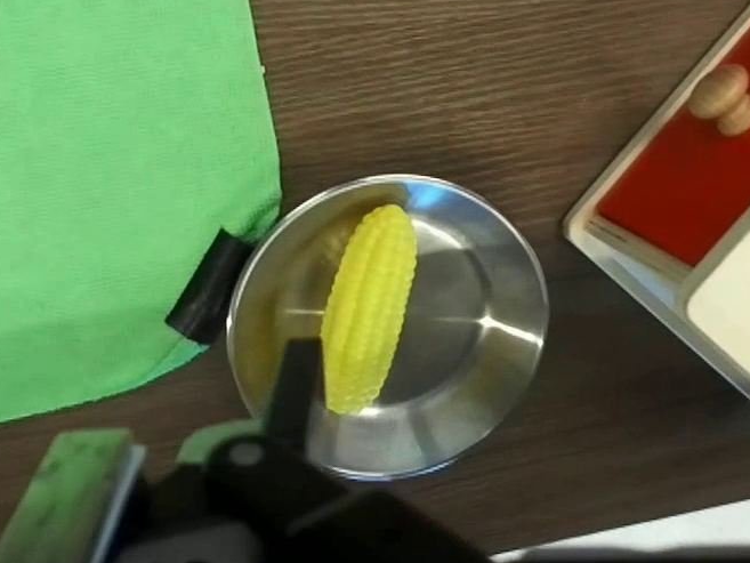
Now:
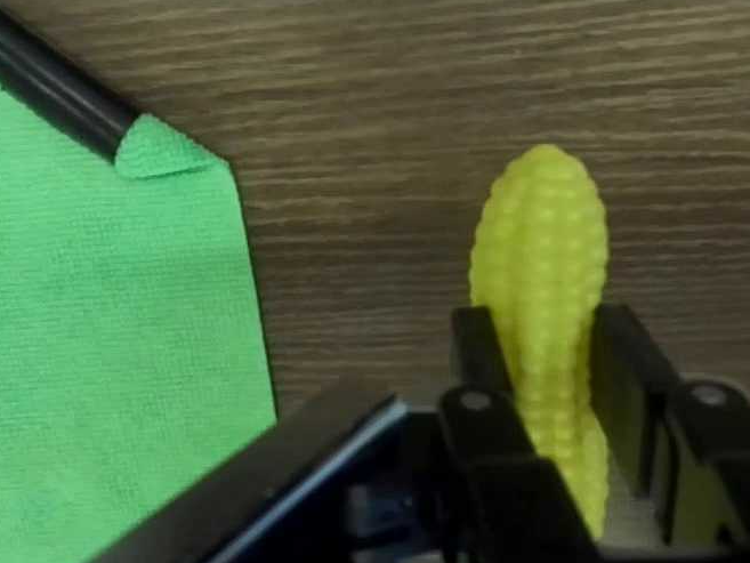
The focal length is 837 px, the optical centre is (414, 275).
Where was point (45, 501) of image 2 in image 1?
[66, 96]
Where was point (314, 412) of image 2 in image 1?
on the gripper
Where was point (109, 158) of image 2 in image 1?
out of view
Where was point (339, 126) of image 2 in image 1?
out of view
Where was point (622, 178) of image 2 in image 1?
out of view
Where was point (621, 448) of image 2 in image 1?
on the gripper
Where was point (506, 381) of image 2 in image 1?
on the gripper
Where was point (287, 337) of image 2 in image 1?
out of view
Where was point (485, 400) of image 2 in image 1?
on the gripper
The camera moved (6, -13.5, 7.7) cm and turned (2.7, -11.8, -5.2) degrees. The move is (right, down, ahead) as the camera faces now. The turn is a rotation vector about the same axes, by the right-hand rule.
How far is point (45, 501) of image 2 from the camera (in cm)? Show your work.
Same point in image 1: (66, 96)
Lens distortion: small
With the camera's turn undone = (66, 96) rotated by (-2.7, 11.8, 5.2) degrees = (271, 125)
Parallax in y = 125 - 501 = -376 px
Pixels from centre = 125 - 275 = -150 px
Depth = (focal length * move down - pixels from centre * move ahead) / parallax = (837 * (-13.5) - (-150) * 7.7) / (-376) = (-11299.5 - (-1155)) / (-376) = -10144.5 / (-376) = 27.0 cm
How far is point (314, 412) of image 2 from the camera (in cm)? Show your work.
Same point in image 1: it moves with the camera, so can't triangulate
Estimated depth ~ 12.2 cm
